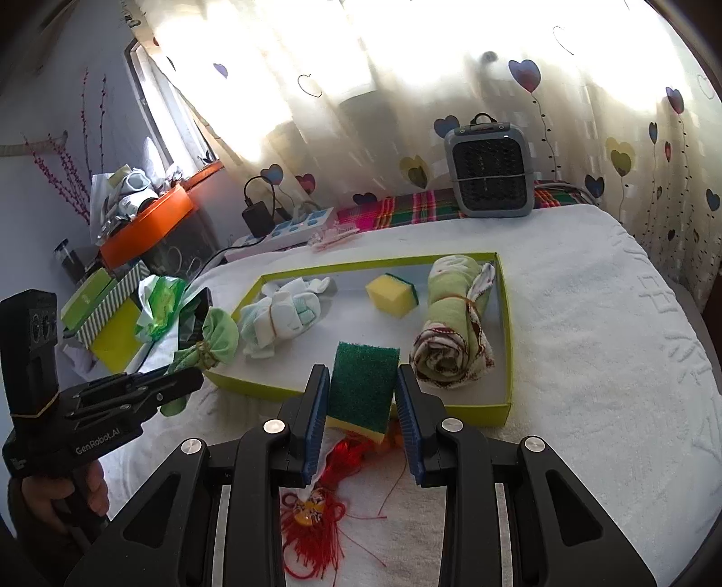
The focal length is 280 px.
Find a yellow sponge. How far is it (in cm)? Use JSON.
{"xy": [395, 296], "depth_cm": 23.0}
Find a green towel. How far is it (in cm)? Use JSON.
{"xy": [452, 351], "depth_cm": 16.5}
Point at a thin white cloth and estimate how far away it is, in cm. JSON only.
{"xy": [572, 259], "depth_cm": 22.2}
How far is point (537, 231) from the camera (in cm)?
27.7
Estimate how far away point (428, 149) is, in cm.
42.3
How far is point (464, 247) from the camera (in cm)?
30.8
